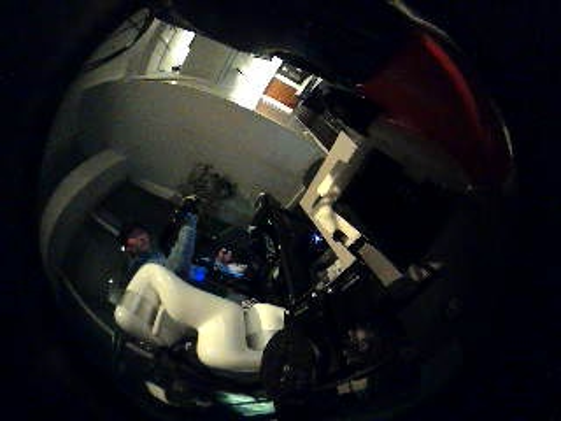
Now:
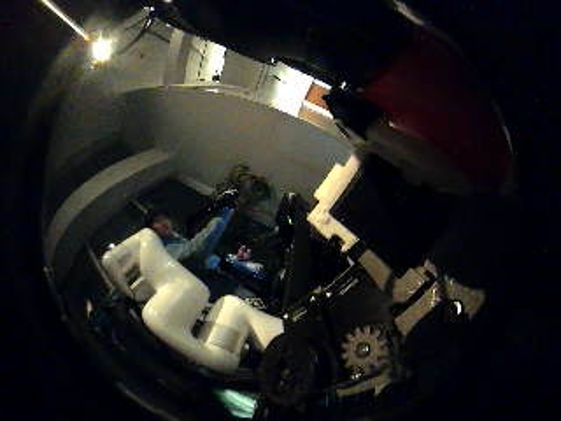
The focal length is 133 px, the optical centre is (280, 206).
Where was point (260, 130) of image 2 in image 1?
[223, 127]
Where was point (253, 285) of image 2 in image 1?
[242, 287]
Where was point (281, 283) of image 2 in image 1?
[277, 281]
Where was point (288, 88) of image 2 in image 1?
[248, 82]
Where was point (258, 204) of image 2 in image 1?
[222, 203]
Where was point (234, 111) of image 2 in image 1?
[196, 106]
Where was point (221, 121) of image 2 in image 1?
[182, 117]
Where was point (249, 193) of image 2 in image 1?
[213, 193]
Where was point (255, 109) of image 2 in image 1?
[216, 104]
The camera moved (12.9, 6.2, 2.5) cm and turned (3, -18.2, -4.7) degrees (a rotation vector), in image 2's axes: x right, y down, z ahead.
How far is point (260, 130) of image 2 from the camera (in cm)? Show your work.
In image 1: (223, 127)
Lens distortion: too large to triangulate
Depth ≈ 164.9 cm
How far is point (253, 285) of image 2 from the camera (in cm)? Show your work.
In image 1: (242, 287)
Lens distortion: too large to triangulate
Depth ≈ 75.3 cm
